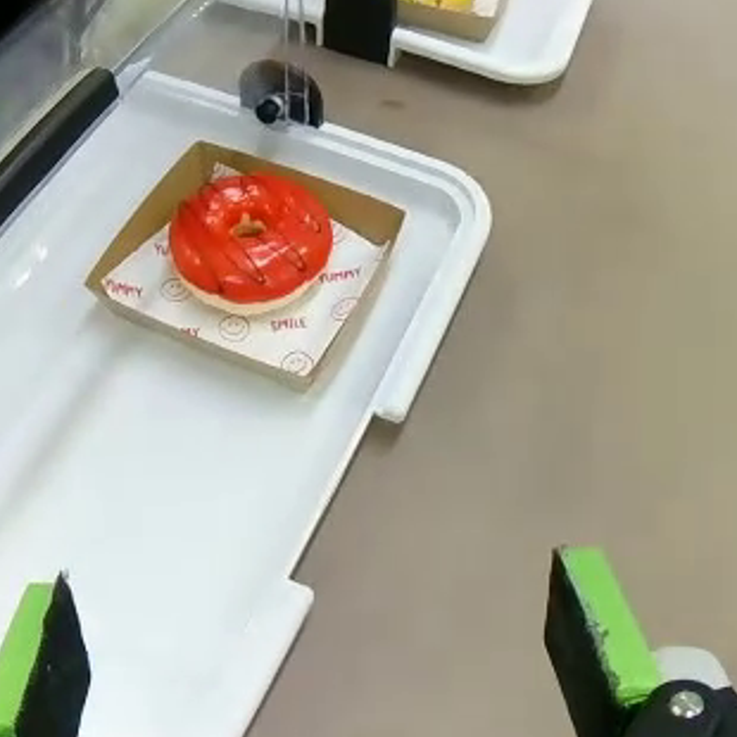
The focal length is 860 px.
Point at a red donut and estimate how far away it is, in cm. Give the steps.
Pixel: (250, 243)
Endpoints: (169, 242), (331, 242)
Size in pixels = 331 − 169 = 162 px
Physical size ≈ 9.2 cm
Depth = focal length × physical size ÷ size in pixels = 860 × 9.2 ÷ 162 = 48.8 cm
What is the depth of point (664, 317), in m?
0.500
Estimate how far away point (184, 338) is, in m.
0.473
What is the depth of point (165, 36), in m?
0.355
